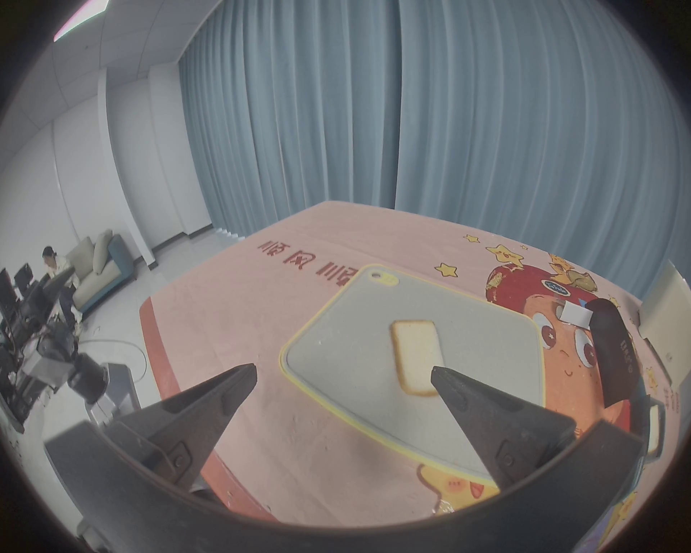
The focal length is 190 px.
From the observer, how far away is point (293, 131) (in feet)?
3.447

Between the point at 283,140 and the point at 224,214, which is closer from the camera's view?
the point at 283,140

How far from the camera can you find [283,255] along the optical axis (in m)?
0.331

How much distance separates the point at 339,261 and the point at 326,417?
224 millimetres

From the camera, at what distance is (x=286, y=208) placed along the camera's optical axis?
1.491 meters

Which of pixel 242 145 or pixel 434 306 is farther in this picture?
pixel 242 145

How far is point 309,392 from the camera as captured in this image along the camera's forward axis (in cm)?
14.4

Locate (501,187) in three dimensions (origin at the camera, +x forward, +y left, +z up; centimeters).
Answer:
(61.5, -68.0, 38.7)

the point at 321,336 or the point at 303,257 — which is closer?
the point at 321,336

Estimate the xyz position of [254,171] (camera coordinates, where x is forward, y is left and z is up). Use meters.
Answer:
(1.442, 0.813, 0.941)

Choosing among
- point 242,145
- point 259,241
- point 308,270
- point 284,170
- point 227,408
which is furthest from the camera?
point 242,145

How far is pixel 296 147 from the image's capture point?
3.666 ft

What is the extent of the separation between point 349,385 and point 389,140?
1005mm

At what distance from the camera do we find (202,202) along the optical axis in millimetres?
2496

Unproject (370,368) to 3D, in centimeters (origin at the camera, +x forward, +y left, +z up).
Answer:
(15.8, -2.3, -8.3)

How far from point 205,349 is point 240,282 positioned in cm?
12.4

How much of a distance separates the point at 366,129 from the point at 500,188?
0.697 meters

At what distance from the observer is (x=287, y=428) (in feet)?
0.394

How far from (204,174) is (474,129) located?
310.0 cm

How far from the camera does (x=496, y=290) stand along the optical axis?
0.741 ft

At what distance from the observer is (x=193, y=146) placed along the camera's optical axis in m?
1.841

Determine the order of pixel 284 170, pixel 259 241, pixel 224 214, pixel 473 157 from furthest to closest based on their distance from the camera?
pixel 224 214 → pixel 284 170 → pixel 473 157 → pixel 259 241

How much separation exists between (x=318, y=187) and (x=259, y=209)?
812 mm
